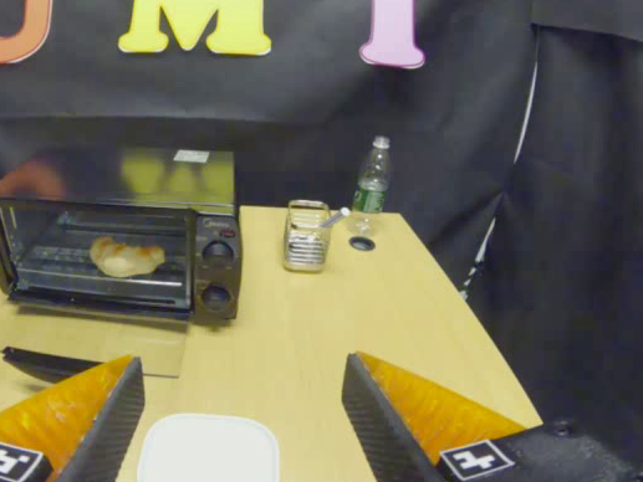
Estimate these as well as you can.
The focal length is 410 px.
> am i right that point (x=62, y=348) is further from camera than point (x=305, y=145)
No.
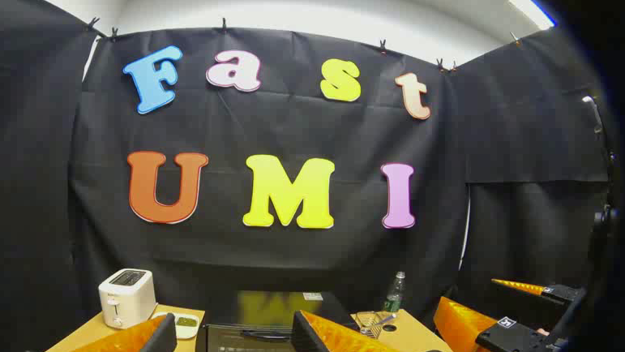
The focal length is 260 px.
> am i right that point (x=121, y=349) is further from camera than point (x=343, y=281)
No.
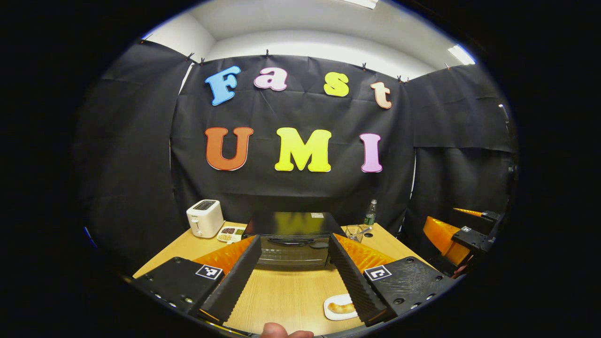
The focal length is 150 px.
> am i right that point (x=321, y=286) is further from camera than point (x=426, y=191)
No.
